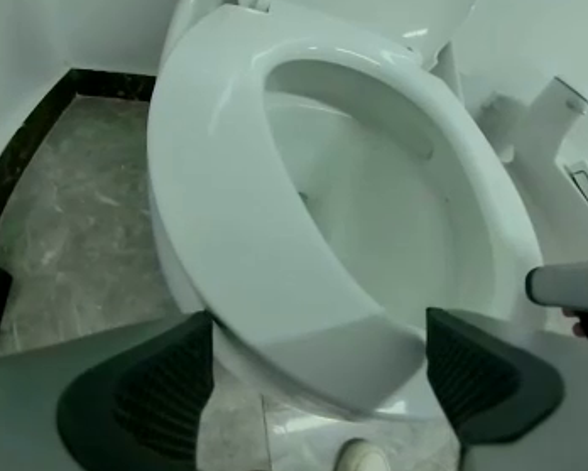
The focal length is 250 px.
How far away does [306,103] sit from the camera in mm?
325

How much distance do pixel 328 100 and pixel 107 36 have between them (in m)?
0.684

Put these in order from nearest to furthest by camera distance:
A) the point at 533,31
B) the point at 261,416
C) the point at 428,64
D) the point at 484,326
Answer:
the point at 484,326 → the point at 428,64 → the point at 261,416 → the point at 533,31

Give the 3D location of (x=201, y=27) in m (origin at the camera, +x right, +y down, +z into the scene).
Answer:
(-0.071, -0.144, 0.142)

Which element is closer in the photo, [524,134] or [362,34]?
[362,34]

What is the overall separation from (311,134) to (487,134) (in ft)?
3.575

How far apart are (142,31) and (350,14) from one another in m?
0.592

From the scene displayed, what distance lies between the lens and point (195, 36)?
0.138m

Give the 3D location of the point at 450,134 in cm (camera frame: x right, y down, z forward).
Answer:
(18.6, -11.7, 25.2)

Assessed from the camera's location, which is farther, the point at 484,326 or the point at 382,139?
the point at 382,139

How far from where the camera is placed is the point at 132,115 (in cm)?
64.5

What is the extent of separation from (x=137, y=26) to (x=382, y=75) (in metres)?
0.673

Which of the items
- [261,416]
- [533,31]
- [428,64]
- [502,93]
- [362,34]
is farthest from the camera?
[502,93]

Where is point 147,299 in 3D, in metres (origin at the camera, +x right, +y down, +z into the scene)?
(-0.273, 0.126, 0.457)

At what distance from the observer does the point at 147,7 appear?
44.8cm

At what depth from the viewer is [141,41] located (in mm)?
525

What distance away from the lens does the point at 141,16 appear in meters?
0.464

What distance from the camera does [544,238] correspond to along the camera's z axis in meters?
0.652

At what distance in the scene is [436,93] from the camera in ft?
0.879

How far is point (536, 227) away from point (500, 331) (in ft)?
3.331

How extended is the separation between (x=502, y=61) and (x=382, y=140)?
80.6 centimetres

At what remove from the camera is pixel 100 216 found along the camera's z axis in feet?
1.629

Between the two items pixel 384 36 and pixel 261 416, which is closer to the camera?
pixel 384 36
